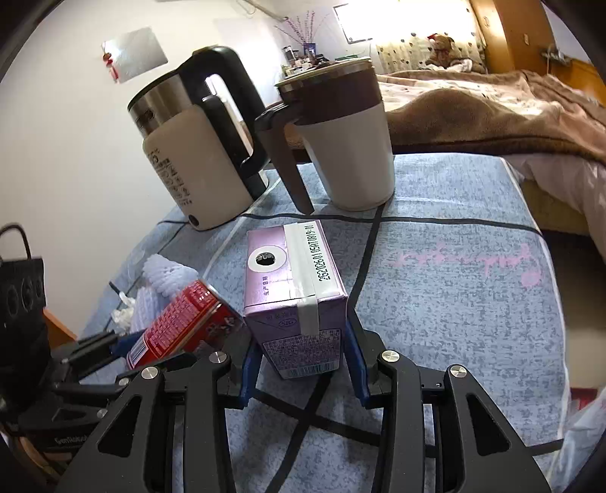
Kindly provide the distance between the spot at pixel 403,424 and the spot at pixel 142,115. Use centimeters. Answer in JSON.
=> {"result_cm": 34.9}
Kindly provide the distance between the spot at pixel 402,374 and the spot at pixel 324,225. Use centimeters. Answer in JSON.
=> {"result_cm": 16.1}
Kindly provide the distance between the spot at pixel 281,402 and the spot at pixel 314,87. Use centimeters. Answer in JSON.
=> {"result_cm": 20.7}
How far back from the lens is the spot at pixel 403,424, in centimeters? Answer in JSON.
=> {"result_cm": 4.6}
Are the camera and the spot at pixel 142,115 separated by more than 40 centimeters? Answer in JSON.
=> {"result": false}
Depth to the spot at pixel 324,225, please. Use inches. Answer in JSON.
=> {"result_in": 8.3}
